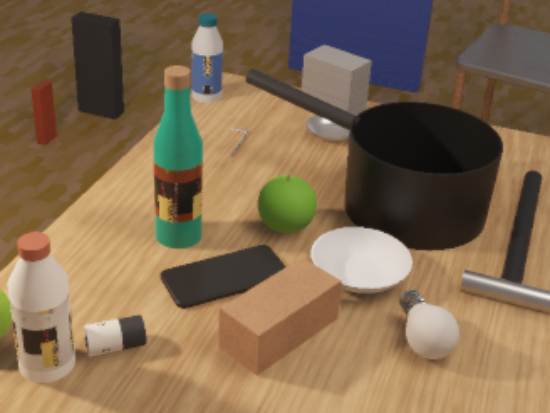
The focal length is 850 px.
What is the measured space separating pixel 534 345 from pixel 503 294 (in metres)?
0.070

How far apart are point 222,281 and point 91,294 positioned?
153 mm

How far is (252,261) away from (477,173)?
0.971ft

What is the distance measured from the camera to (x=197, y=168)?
1.022m

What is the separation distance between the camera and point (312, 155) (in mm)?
1287

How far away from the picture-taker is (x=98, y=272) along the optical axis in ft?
3.360

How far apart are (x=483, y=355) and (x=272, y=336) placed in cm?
23.8

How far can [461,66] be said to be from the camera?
2569 mm

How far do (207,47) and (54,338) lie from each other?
0.654 meters

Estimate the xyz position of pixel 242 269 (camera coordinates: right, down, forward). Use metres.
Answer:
(-0.040, 0.076, 1.030)

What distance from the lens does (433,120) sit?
1.204 m

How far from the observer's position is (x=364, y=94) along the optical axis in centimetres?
139.6

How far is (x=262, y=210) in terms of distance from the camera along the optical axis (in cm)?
108.6

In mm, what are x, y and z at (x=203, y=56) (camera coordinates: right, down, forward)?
(-116, -245, 1371)

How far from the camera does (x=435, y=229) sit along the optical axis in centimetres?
107.7

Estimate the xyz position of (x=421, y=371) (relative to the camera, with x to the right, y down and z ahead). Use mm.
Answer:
(155, 174, 913)

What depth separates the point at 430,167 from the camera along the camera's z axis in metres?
1.242

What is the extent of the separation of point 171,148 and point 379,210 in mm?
281
